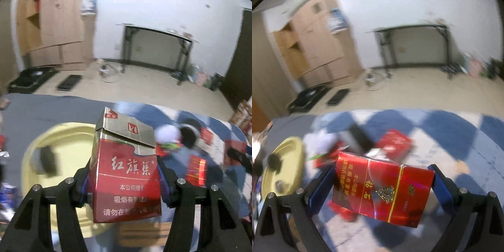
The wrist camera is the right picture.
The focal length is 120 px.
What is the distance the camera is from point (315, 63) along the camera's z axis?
1662mm

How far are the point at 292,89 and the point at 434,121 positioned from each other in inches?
94.42

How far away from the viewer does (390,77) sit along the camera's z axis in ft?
5.366

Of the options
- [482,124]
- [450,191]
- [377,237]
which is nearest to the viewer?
[450,191]

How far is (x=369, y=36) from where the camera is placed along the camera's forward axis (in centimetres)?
156.5

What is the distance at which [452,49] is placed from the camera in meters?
1.260

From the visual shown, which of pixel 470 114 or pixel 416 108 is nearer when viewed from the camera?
pixel 470 114

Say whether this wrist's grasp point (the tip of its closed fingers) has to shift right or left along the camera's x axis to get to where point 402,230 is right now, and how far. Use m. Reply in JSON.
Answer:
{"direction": "right", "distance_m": 0.040}

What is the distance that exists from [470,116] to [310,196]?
328 mm

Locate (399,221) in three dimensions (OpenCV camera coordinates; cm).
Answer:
(1.8, 7.8, 7.6)

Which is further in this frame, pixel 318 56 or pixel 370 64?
pixel 370 64

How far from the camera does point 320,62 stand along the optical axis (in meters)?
1.644

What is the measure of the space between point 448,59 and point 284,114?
108.53 inches

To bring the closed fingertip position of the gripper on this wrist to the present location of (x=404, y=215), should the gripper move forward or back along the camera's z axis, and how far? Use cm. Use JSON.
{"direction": "back", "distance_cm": 4.9}

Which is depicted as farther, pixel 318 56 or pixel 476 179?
pixel 318 56

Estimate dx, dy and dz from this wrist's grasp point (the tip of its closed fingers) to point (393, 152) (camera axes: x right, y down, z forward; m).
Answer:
(0.027, 0.002, 0.095)

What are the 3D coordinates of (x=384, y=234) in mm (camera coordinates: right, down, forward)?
(12, 181, 144)

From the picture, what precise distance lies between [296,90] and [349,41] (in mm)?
1313

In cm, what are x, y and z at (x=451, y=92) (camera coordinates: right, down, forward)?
(79.1, -37.9, 110.4)

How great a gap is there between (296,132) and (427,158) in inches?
22.42

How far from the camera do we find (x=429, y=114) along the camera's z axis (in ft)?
0.921

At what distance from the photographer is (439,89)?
46.36 inches

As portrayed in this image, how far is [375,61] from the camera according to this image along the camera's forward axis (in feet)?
6.194

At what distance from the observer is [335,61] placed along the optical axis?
159.8 centimetres

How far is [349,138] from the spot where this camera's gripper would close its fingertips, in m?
0.134

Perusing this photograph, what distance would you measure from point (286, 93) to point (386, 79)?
1.741 m

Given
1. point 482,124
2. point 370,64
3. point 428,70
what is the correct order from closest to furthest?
point 482,124
point 428,70
point 370,64
